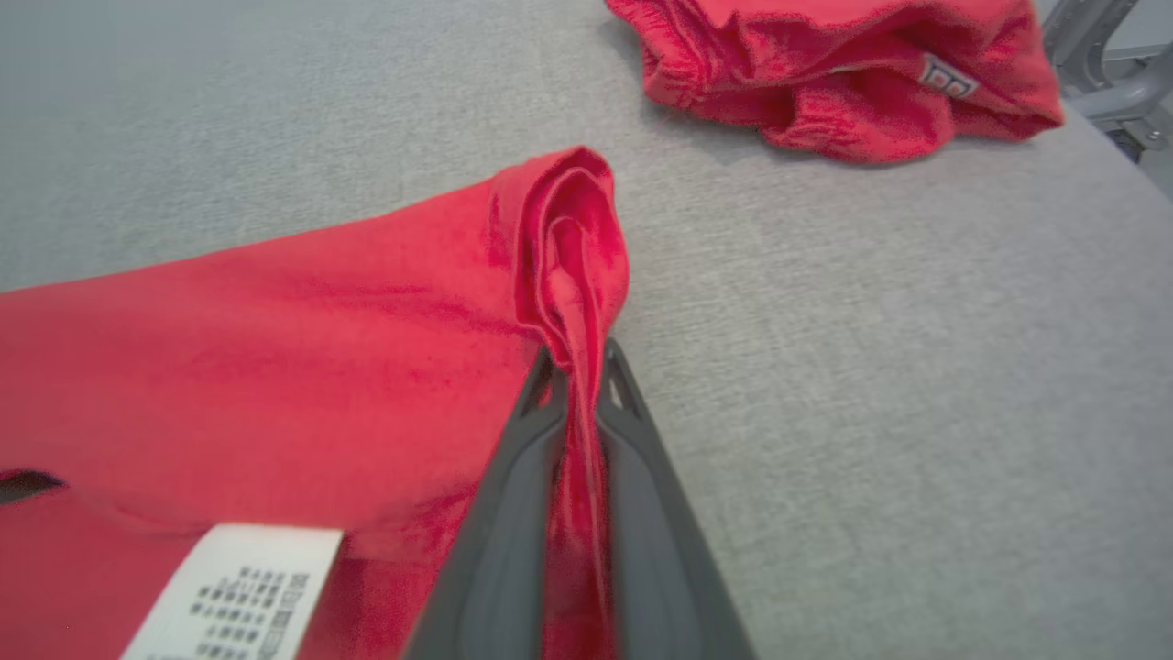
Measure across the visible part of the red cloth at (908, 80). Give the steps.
Physical span ~ 15.0 cm
Edge pixels: (643, 80), (1056, 80)
Span in pixels = 1056 - 643 = 413 px
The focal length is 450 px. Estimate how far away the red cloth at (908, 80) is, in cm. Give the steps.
Distance from the camera = focal length * physical span / span in pixels = 450 * 15.0 / 413 = 16.3 cm
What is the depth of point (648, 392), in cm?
12.5
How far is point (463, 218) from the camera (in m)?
0.129
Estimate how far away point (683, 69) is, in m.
0.154
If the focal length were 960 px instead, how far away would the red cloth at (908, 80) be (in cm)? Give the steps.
Distance from the camera = focal length * physical span / span in pixels = 960 * 15.0 / 413 = 34.9 cm
